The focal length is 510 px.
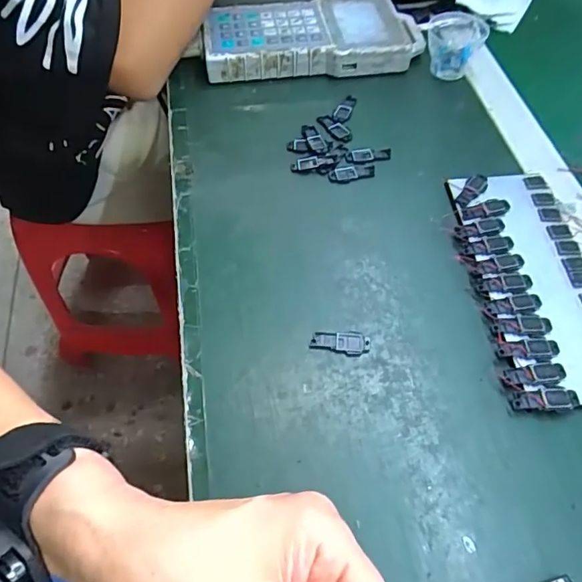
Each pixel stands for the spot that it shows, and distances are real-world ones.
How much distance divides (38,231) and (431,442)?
727 mm

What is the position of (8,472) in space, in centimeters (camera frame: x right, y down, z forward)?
(-11.8, 7.6, 21.4)

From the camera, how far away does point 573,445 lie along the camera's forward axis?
31.0 cm

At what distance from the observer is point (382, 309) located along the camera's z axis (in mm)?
364

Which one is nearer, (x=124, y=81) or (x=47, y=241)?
(x=124, y=81)

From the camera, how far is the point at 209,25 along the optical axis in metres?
0.50

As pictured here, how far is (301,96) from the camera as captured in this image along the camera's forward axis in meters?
0.50

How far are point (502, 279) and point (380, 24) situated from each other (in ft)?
1.02

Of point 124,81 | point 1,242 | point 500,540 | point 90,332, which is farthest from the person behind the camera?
point 1,242

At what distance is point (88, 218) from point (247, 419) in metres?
0.54

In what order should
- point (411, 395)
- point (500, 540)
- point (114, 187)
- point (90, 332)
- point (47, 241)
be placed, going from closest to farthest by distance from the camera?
point (500, 540) → point (411, 395) → point (114, 187) → point (47, 241) → point (90, 332)

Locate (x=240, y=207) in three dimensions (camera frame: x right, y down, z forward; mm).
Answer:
(-42, -70, 422)

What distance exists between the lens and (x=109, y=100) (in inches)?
25.08

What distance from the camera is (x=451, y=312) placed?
0.36 m

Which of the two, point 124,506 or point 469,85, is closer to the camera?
point 124,506

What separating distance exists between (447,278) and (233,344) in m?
0.16

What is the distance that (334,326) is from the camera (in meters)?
0.35

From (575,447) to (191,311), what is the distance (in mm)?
262

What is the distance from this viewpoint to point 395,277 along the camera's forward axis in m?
0.38

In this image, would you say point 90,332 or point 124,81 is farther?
point 90,332

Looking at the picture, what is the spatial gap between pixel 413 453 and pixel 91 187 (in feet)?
1.88

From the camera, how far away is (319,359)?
340 mm

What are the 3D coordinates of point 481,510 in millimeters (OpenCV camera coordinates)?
(109, 125, 290)
